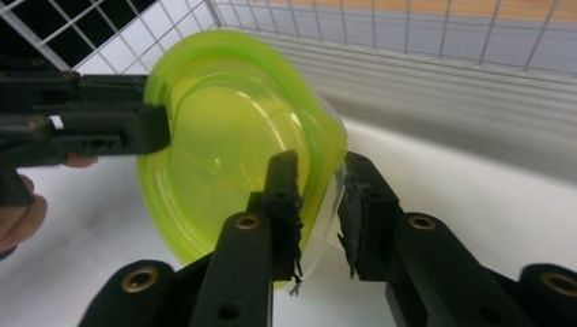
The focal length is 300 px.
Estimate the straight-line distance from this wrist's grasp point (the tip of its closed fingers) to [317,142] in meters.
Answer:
0.02

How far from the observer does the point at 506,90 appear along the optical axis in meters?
0.18

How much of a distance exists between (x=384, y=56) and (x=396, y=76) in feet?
0.09

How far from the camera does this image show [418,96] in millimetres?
197

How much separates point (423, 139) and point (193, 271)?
0.16 meters

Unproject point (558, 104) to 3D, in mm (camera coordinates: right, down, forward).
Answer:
(153, -34, 166)

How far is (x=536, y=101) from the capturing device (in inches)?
6.70

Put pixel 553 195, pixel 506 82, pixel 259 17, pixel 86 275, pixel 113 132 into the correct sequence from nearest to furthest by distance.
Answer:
pixel 113 132
pixel 553 195
pixel 506 82
pixel 86 275
pixel 259 17

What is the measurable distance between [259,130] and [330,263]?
0.09 meters

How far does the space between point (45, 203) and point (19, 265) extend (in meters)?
0.10

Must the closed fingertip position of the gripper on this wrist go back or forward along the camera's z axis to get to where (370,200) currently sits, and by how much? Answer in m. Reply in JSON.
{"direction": "back", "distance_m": 0.038}

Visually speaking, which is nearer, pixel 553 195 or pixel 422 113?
pixel 553 195

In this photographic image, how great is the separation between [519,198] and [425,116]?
0.225 ft

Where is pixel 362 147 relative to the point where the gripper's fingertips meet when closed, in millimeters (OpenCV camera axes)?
(38, -19, 74)

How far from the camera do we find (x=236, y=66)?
118 mm

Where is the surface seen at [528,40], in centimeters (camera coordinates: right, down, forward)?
(17.0, -8.7, 20.6)

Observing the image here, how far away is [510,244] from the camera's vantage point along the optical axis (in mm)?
133

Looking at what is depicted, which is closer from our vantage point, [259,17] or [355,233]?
[355,233]

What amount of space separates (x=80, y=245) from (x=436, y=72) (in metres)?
0.29

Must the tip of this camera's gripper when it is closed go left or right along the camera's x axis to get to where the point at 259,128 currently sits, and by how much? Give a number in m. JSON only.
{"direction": "left", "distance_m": 0.021}

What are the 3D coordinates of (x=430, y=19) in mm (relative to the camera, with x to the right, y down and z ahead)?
(120, -121, 245)

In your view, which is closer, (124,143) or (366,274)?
(366,274)

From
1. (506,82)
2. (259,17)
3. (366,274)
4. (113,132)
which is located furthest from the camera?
(259,17)

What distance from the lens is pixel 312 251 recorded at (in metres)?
0.17

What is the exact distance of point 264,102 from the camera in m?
0.12

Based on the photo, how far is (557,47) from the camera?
0.20m

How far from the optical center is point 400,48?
23.0 cm
